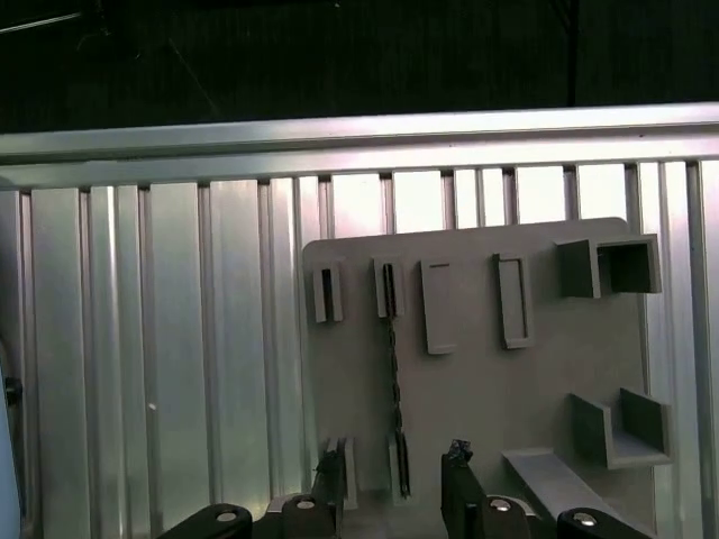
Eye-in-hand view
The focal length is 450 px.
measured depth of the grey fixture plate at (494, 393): 27.8 cm
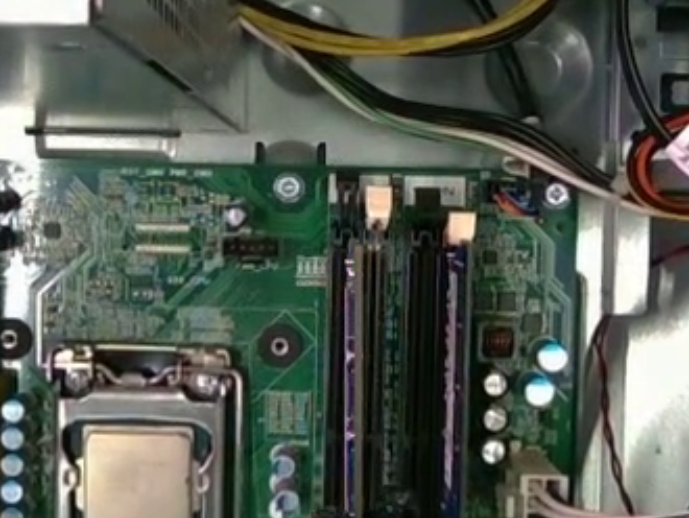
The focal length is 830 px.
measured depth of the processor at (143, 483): 22.4 cm
